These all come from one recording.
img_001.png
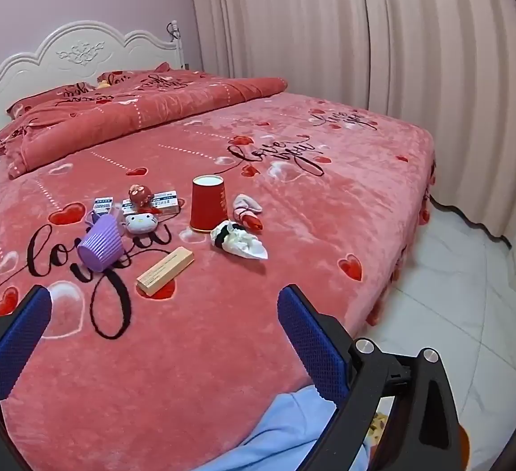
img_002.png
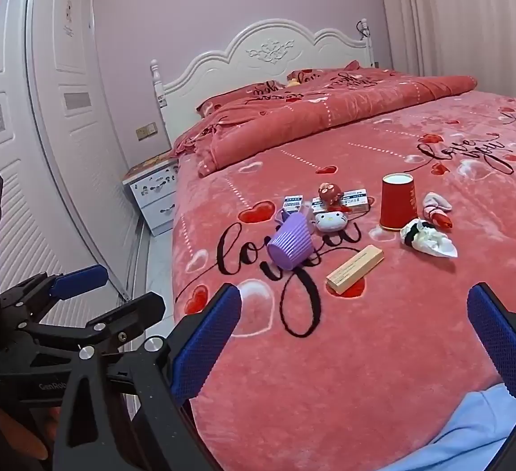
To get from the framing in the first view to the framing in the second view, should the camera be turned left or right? left
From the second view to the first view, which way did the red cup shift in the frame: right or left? left
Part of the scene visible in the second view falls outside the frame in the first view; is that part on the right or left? left
